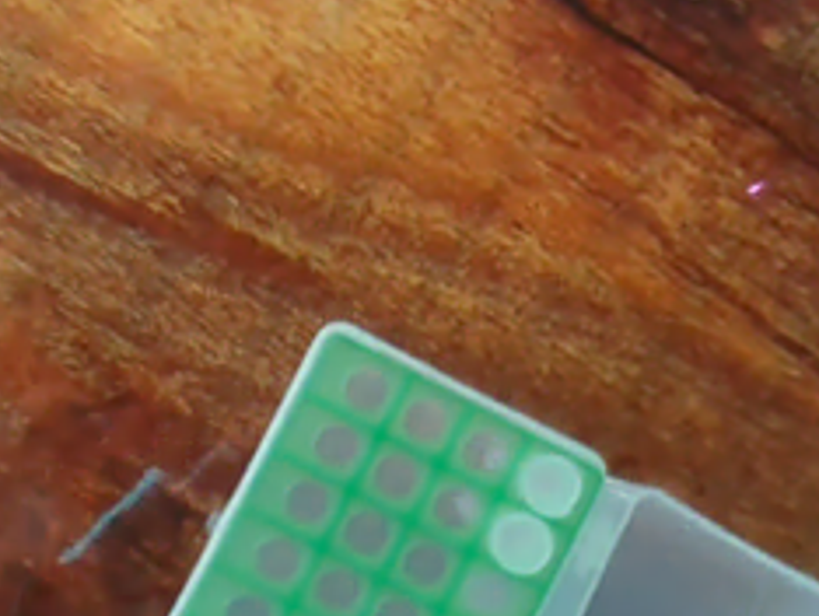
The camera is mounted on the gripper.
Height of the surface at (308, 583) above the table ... 5.3 inches
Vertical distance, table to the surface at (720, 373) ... 0.0 inches
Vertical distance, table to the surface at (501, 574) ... 5.4 inches
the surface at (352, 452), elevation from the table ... 5.3 inches
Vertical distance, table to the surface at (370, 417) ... 5.3 inches
